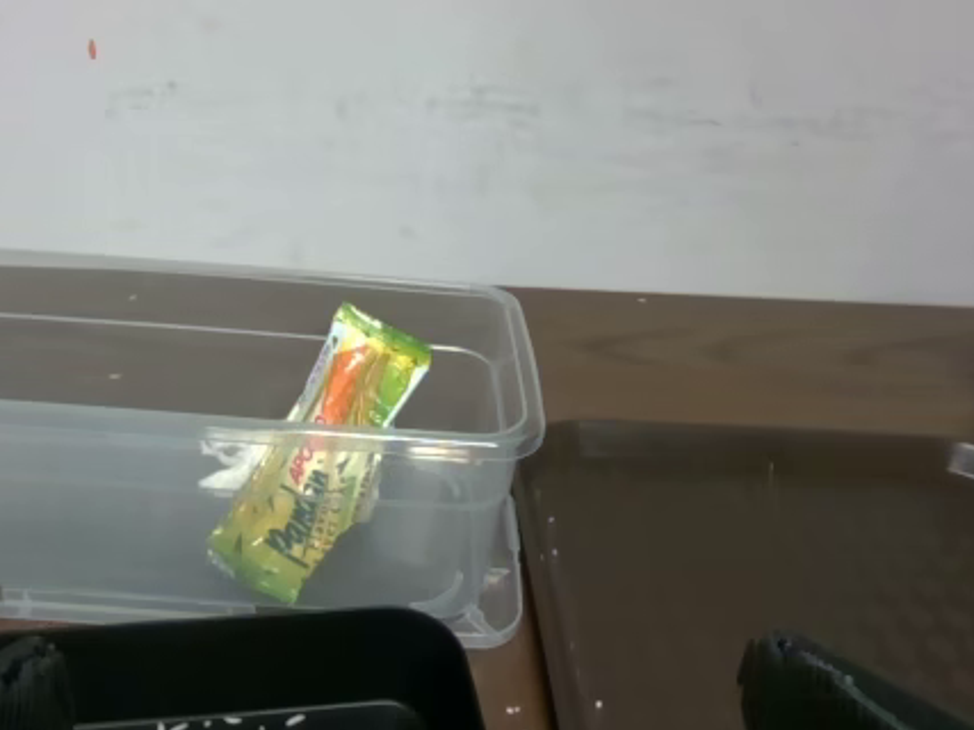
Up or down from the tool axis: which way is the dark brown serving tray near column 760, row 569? Down
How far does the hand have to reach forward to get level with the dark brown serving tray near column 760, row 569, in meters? 0.209 meters
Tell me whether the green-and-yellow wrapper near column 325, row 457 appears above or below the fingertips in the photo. Above
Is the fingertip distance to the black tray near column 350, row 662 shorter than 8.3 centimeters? No
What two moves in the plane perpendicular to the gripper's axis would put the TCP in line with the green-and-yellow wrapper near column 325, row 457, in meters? 0.027 meters left and 0.057 meters down
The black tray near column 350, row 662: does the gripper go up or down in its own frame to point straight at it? Down
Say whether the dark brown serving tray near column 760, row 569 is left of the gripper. No
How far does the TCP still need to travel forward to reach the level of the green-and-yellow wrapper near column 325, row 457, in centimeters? 15.7 centimeters
